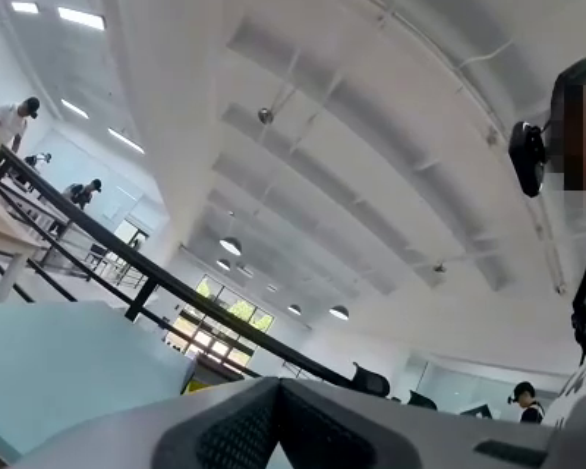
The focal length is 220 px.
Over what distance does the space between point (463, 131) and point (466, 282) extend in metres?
3.121

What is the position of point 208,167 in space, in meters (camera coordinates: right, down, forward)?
(-1.791, -1.486, 4.608)

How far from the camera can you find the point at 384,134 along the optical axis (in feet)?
8.485

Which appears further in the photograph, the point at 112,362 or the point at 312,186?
the point at 312,186

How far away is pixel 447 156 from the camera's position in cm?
233.4

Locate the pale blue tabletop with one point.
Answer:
[30, 358]

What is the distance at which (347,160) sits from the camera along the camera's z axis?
3295 millimetres

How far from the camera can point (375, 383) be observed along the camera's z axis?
3.629 ft

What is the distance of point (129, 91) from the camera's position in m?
1.681

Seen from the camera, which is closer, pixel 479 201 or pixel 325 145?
pixel 479 201

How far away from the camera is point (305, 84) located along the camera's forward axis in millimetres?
2404

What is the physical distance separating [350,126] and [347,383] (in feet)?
8.497

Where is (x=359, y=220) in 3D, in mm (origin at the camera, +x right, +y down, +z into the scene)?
(1201, -268, 3975)

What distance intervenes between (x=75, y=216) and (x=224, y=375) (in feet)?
3.898

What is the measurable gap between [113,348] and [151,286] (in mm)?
569

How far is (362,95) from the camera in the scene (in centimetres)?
232.6

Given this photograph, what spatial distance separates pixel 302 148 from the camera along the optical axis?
3.574 metres

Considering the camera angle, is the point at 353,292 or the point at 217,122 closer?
the point at 217,122
